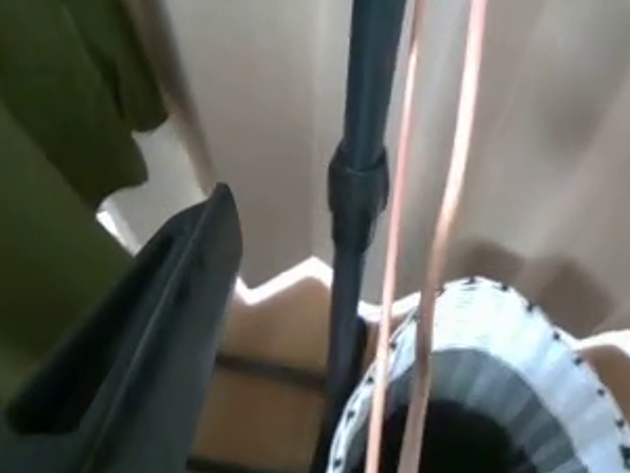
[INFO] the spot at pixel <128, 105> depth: 741 millimeters.
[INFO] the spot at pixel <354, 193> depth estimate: 354 millimeters.
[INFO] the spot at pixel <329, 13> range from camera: 650 millimeters.
